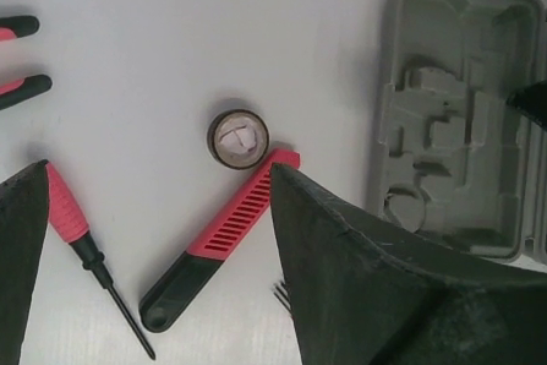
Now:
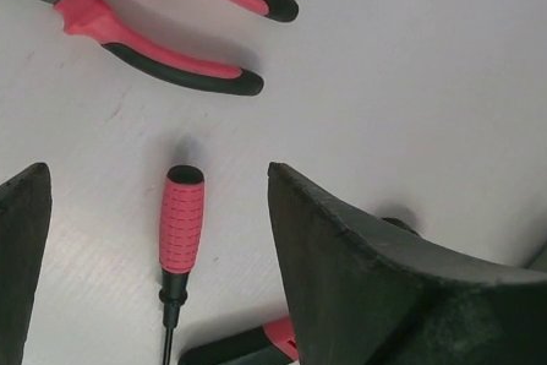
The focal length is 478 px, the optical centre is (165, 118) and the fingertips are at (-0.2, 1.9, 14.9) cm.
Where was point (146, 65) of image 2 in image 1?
out of view
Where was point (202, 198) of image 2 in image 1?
[60, 177]
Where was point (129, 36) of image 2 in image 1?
out of view
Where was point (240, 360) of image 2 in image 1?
[175, 280]
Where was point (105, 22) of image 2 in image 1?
out of view
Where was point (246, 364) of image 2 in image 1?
[183, 281]
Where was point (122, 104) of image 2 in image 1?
out of view
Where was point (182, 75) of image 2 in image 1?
out of view
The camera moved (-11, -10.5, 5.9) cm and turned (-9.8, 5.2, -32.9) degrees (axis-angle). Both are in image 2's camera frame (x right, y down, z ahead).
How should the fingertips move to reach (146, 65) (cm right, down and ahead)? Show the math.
Same point in image 1: out of view, so can't triangulate
Estimated depth ≈ 21.8 cm
Right of the camera = (x − centre x) × depth ÷ focal length = (146 − 165) × 21.8 ÷ 478 = -0.9 cm
Down from the camera = (y − centre y) × depth ÷ focal length = (65 − 118) × 21.8 ÷ 478 = -2.4 cm
Offset = (right, down, depth) − fingertips = (-0.9, -2.4, 21.8) − (-0.2, 1.9, 14.9) = (-0.7, -4.3, 6.9) cm
Would closing now pinch that exact spot? no
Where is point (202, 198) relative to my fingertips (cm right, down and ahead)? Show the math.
Same point in image 1: (60, 177)
Lens distortion: small
With the camera's turn undone = (60, 177) rotated by (9.8, -5.2, 32.9) degrees = (23, 19)
Parallax in x = 23 − 202 = -179 px
Pixels from centre = 23 − 165 = -142 px
Depth = (focal length × move right − pixels from centre × move ahead) ÷ parallax = (478 × (-11) − (-142) × 5.9) ÷ (-179) = (-5258 − (-837.8)) ÷ (-179) = -4420.2 ÷ (-179) = 24.7 cm
Right of the camera = (x − centre x) × depth ÷ focal length = (202 − 165) × 24.7 ÷ 478 = 1.9 cm
Down from the camera = (y − centre y) × depth ÷ focal length = (198 − 118) × 24.7 ÷ 478 = 4.1 cm
Offset = (right, down, depth) − fingertips = (1.9, 4.1, 24.7) − (-0.2, 1.9, 14.9) = (2.1, 2.2, 9.8) cm
Would closing now pinch that exact spot? no
